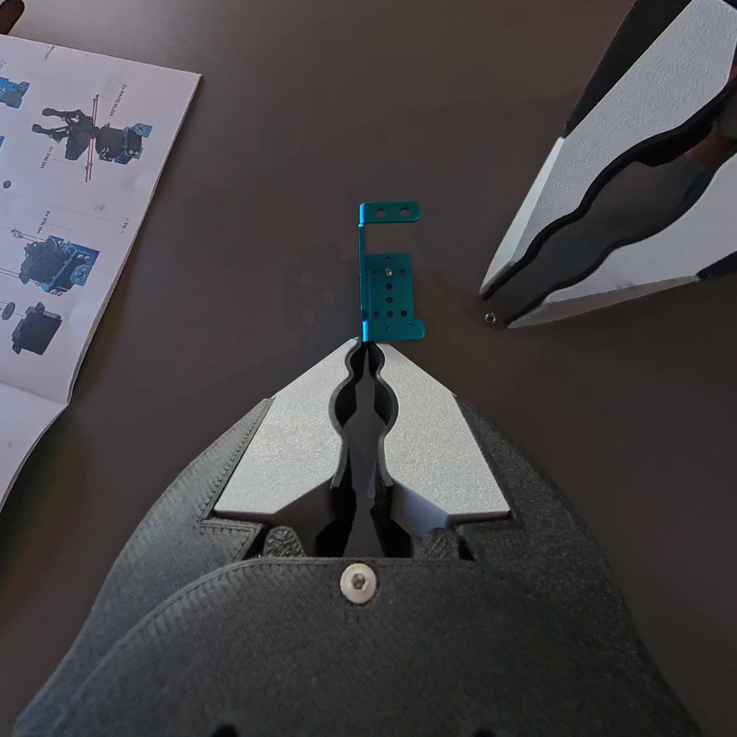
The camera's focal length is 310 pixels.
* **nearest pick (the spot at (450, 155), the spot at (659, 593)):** The spot at (659, 593).
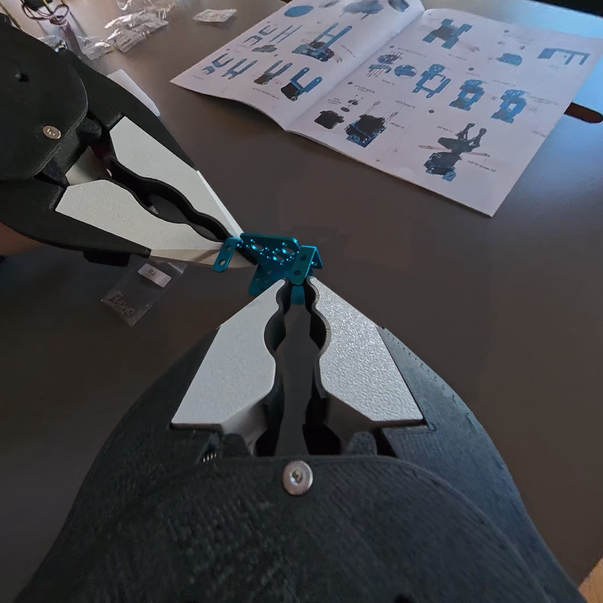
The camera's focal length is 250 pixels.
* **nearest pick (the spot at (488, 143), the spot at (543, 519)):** The spot at (543, 519).
